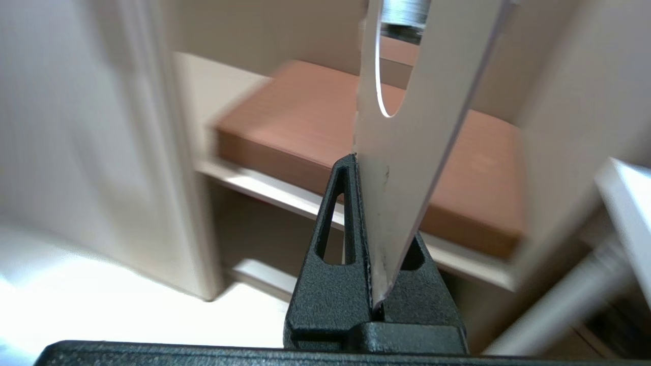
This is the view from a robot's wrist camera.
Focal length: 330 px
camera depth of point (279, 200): 70.6 centimetres.
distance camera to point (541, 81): 80.0 centimetres.
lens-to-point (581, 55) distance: 63.4 centimetres.
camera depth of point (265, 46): 104.5 centimetres.
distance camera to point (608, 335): 70.1 centimetres.
